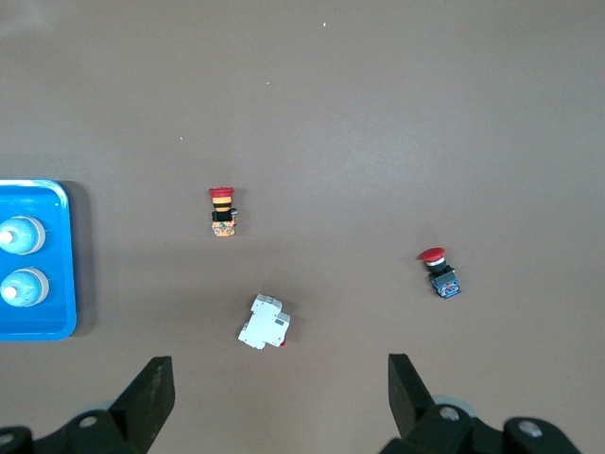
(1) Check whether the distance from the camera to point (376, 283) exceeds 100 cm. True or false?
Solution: False
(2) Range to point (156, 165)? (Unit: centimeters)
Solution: Point (156, 165) is at a depth of 60.1 cm.
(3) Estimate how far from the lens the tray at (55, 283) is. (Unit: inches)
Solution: In this image, the depth of the tray at (55, 283) is roughly 24.4 in.
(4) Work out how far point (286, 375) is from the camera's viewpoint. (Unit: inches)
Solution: Point (286, 375) is at a depth of 24.9 in.
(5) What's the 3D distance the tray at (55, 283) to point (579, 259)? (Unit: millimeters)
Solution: distance from the tray at (55, 283) to point (579, 259) is roughly 888 mm
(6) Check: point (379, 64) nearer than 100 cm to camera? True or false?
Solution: True
